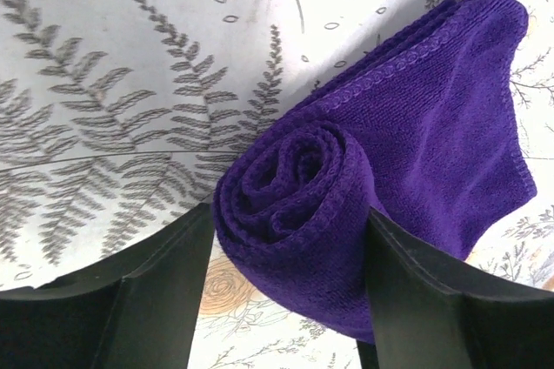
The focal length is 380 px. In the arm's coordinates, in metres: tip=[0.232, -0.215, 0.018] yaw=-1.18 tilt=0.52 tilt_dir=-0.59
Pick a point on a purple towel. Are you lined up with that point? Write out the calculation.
Purple towel: pixel (396, 143)
Going straight down, the gripper lands at: (284, 213)
Error right in the picture: about 0.051 m
Error up in the picture: about 0.020 m
Picture right, in the arm's axes = (cos(yaw), sin(yaw)) = (cos(-1.18), sin(-1.18)) = (0.381, -0.925)
Picture up, in the arm's axes = (-sin(yaw), cos(yaw)) = (0.925, 0.381)
Move = error right * picture right + error up * picture up = 0.051 * (0.381, -0.925) + 0.020 * (0.925, 0.381) = (0.038, -0.040) m
New position = tip + move = (0.232, -0.215) + (0.038, -0.040) = (0.270, -0.255) m
Distance to move = sqrt(0.038^2 + (-0.040)^2) = 0.055 m
Lined up (within 0.02 m)? 0.055 >= 0.02, so no
